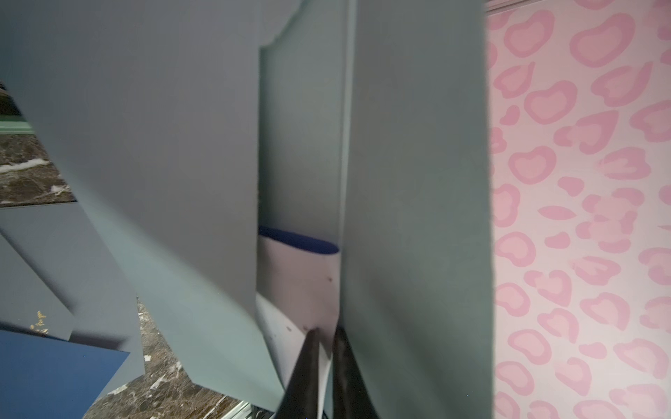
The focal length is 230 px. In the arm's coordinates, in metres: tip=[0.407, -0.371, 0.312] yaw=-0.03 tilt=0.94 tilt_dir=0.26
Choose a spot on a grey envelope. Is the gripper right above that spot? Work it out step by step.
Grey envelope: at (52, 234)
Going straight down, the gripper lands at: (327, 341)
Error right in the image ≈ -0.056 m
Error up in the image ≈ -0.005 m (as if seen from straight overhead; perspective puts the point's pixel above the landing spot)
Image right, in the arm's axes = (cos(yaw), sin(yaw)) = (cos(-0.03), sin(-0.03)) = (1.000, -0.030)
Image up, in the arm's axes = (-sin(yaw), cos(yaw)) = (0.030, 1.000)
Move = error right × image right + error up × image up = -0.056 × (1.000, -0.030) + (-0.005) × (0.030, 1.000) = (-0.056, -0.003) m
Target = tip + move = (0.407, -0.371) + (-0.056, -0.003) = (0.351, -0.374) m
Length of the move = √((-0.056)² + (-0.003)²) = 0.056 m
Lined up (within 0.02 m)? 0.056 ≥ 0.02, so no
